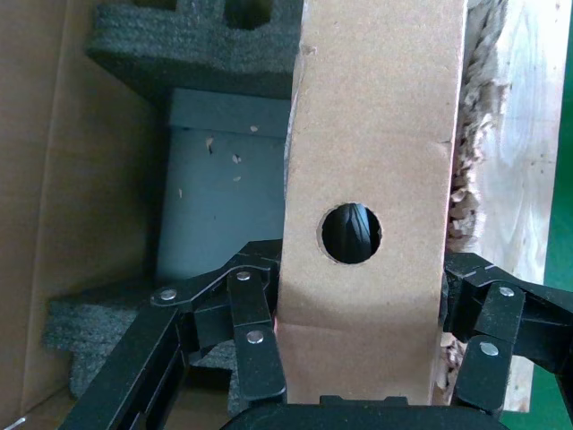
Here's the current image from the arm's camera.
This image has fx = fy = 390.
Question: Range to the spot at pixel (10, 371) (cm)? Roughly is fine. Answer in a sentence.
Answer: Measured from the camera, the spot at pixel (10, 371) is 31cm away.

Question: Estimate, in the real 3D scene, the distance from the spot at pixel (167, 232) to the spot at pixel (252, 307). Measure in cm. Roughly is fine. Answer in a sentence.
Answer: Between the spot at pixel (167, 232) and the spot at pixel (252, 307), the distance is 36cm.

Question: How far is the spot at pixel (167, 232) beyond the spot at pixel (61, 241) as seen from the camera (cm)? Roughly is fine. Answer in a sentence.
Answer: The spot at pixel (167, 232) sits deeper in the scene than the spot at pixel (61, 241), by 8cm.

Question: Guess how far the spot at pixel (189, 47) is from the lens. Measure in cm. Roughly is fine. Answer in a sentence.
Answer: Along the camera's viewing axis, the spot at pixel (189, 47) is 34cm out.

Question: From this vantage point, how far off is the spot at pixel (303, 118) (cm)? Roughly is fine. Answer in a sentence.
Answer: The spot at pixel (303, 118) appears at a camera distance of 11cm.

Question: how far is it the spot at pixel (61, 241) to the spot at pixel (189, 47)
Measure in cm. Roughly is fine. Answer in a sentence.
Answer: Going straight from the spot at pixel (61, 241) to the spot at pixel (189, 47) covers 20cm.

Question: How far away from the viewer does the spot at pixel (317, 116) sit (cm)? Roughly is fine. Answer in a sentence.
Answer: In camera coordinates, the spot at pixel (317, 116) has a depth of 11cm.

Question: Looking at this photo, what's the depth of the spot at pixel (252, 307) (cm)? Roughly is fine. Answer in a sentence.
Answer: In camera coordinates, the spot at pixel (252, 307) has a depth of 10cm.

